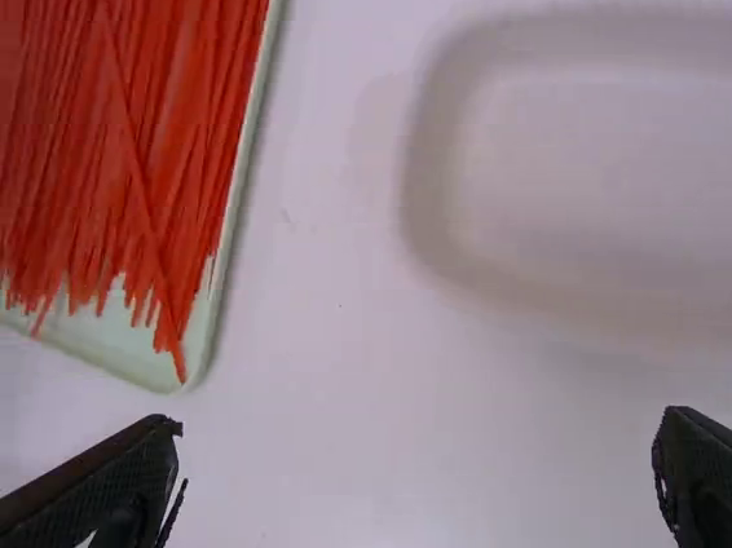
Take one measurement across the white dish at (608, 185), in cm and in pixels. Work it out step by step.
Real span ≈ 15.4 cm
Opposite edges: (610, 328), (622, 7)
Apparent span = √((622 - 610)² + (328 - 7)²) = 321 px
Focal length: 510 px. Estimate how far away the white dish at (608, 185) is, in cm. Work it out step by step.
Depth = focal length · real span / apparent span = 510 · 15.4 / 321 = 24.5 cm
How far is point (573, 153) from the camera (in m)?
0.247
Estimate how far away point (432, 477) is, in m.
0.272
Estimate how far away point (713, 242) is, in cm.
22.7
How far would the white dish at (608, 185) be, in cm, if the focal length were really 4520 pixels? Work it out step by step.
Depth = focal length · real span / apparent span = 4520 · 15.4 / 321 = 216.8 cm
